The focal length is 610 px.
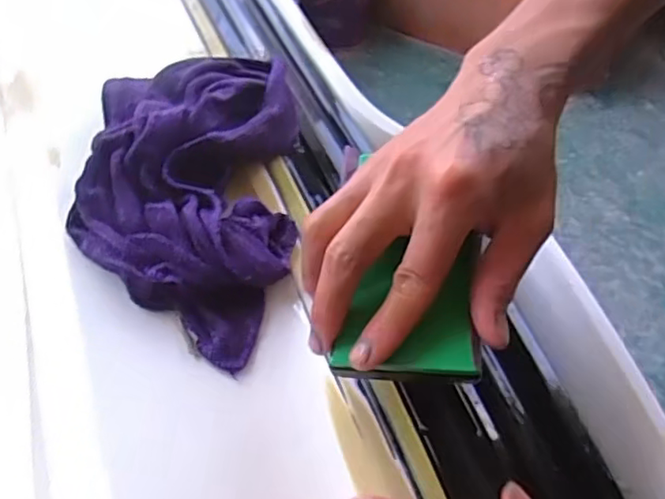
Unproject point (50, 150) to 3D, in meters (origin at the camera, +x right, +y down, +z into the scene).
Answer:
(-0.191, -0.067, 0.416)

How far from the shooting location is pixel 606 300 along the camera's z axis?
1.620m

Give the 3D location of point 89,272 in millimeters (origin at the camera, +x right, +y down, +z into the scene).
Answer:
(-139, 13, 351)

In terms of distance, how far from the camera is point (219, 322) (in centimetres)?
34.4

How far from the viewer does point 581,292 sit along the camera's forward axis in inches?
16.53

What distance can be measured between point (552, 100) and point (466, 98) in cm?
4.1

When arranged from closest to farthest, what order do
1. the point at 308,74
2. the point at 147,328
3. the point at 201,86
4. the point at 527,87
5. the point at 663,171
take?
the point at 527,87 → the point at 147,328 → the point at 201,86 → the point at 308,74 → the point at 663,171

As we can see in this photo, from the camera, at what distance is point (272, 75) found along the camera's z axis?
1.438 ft

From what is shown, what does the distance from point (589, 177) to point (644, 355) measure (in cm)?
62.7

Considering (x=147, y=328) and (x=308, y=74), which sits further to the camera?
(x=308, y=74)

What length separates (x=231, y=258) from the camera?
342 millimetres

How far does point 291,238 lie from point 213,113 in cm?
9.4

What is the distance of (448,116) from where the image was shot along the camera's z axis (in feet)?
0.974

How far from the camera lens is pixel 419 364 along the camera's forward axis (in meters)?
0.289

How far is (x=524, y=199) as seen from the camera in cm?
28.6

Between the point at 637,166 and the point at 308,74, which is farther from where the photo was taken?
the point at 637,166

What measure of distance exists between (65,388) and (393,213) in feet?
0.656

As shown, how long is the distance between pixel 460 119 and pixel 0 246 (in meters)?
0.325

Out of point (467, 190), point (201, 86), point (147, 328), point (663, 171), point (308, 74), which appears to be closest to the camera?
point (467, 190)

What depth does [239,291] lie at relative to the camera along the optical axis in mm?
345

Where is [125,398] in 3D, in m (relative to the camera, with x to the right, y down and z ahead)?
(-0.110, 0.079, 0.324)

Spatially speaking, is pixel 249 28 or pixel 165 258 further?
pixel 249 28

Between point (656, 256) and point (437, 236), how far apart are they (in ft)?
5.384
